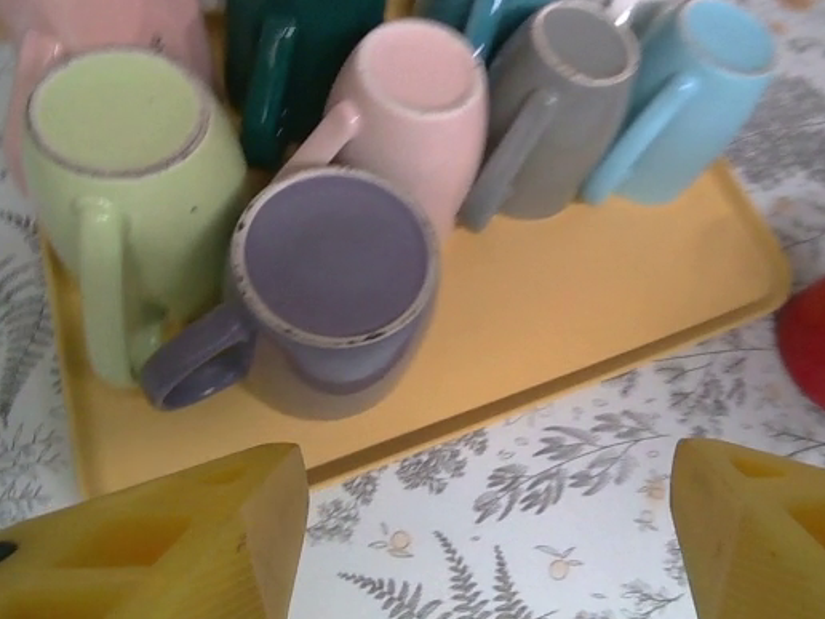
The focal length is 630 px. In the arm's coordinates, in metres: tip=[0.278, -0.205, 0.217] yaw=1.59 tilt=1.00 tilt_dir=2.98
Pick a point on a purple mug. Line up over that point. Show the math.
Purple mug: at (333, 275)
Spot straight below the gripper: (359, 552)
Gap right in the image: about -0.025 m
Gap up in the image: about 0.083 m
Image right, in the arm's axes = (cos(yaw), sin(yaw)) = (cos(1.59), sin(1.59)) = (-0.019, 1.000)
Image up, in the arm's axes = (-sin(yaw), cos(yaw)) = (-1.000, -0.019)
Move = gap right * image right + gap up * image up = -0.025 * (-0.019, 1.000) + 0.083 * (-1.000, -0.019) = (-0.083, -0.027) m
Goal = tip + move = (0.278, -0.205) + (-0.083, -0.027) = (0.195, -0.232) m
Distance to move = sqrt((-0.083)^2 + (-0.027)^2) = 0.087 m
Lined up before moving (within 0.02 m)? 0.087 >= 0.02, so no
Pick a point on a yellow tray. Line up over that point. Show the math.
Yellow tray: at (601, 288)
Spot straight below the gripper: (359, 552)
Gap right in the image: about 0.123 m
Gap up in the image: about 0.134 m
Image right, in the arm's axes = (cos(yaw), sin(yaw)) = (cos(1.59), sin(1.59)) = (-0.019, 1.000)
Image up, in the arm's axes = (-sin(yaw), cos(yaw)) = (-1.000, -0.019)
Move = gap right * image right + gap up * image up = 0.123 * (-0.019, 1.000) + 0.134 * (-1.000, -0.019) = (-0.136, 0.120) m
Goal = tip + move = (0.278, -0.205) + (-0.136, 0.120) = (0.142, -0.085) m
Distance to move = sqrt((-0.136)^2 + 0.120^2) = 0.181 m
Lined up before moving (within 0.02 m)? 0.181 >= 0.02, so no
